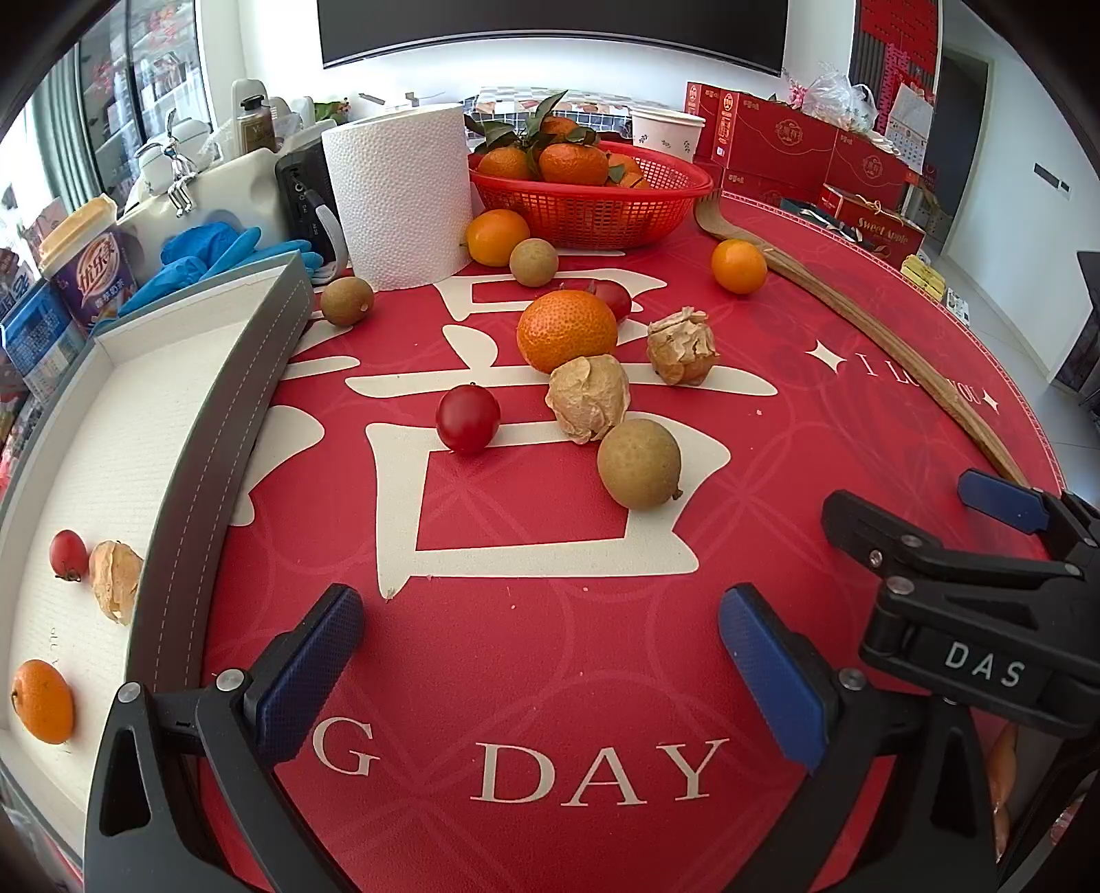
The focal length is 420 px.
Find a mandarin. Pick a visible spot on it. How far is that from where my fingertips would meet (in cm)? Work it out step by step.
Where the fingertips would meet: pixel (539, 579), depth ≈ 13.1 cm
Mandarin: pixel (563, 327), depth ≈ 13.9 cm
Ahead = object depth − fingertip depth = 13.9 − 13.1 = 0.8 cm
Right of the fingertips ≈ 0.8 cm
Down from the fingertips ≈ -8.3 cm
Straight-line distance = √(ahead² + right² + down²) = √(0.8² + 0.8² + (-8.3)²) = 8.4 cm
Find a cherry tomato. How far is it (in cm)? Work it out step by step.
Location: (467, 417)
Edges: (451, 449), (482, 387)
Size in pixels = √((482 − 451)² + (449 − 387)²) = 69 px
Physical size ≈ 2.3 cm
Distance from the camera = focal length × physical size ÷ size in pixels = 420 × 2.3 ÷ 69 = 14.0 cm
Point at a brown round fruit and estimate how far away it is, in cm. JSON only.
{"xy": [349, 299], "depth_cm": 17.7}
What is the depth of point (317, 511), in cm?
13.0
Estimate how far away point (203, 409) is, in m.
0.112
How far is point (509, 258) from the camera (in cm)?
21.0
